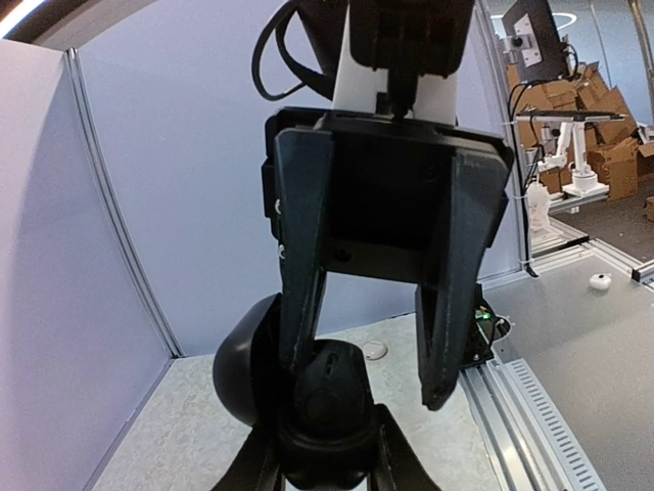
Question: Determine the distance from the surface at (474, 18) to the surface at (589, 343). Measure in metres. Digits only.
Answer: 0.736

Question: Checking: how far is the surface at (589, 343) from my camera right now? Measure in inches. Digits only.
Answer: 19.5

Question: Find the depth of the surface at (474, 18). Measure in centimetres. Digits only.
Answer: 64.8

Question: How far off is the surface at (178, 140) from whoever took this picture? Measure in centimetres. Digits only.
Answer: 78.2

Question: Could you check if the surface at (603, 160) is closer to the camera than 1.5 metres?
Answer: no

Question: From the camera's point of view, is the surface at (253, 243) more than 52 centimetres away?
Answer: yes

